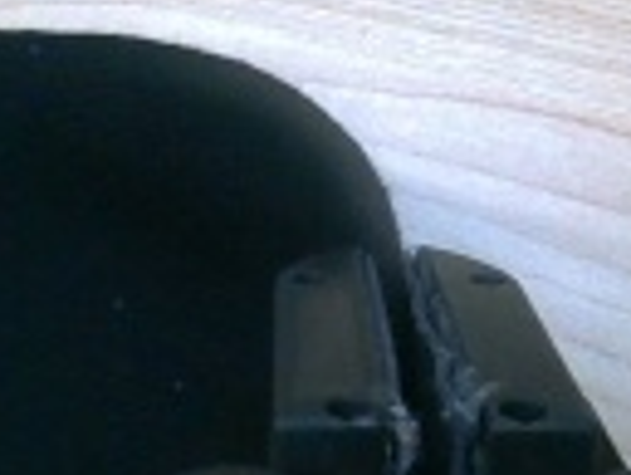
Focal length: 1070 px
> The point at (560, 217) and the point at (305, 271): which is further from the camera?
The farther one is the point at (560, 217).
> How far does the point at (202, 379) lie from the point of view of this shot?
18.8 centimetres from the camera.
> i need the depth for the point at (154, 198)
That's 20.0 centimetres.
> I'm trying to figure out if the point at (178, 296) or the point at (369, 355) is closer to the camera. Which?
the point at (369, 355)
> Guess how far the point at (222, 66) is from the lens.
The point at (222, 66) sits about 20.7 centimetres away.
> How far from the point at (369, 355) is the point at (154, 198)?
About 12.0 centimetres, straight-line.
